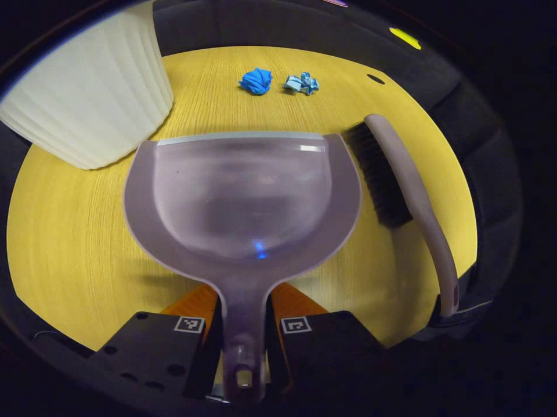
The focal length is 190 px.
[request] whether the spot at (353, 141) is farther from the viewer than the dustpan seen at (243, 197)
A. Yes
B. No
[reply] A
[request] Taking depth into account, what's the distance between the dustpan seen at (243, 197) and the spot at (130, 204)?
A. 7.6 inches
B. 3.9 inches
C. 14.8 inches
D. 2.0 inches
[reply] B
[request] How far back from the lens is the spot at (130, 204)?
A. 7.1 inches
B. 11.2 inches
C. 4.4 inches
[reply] C
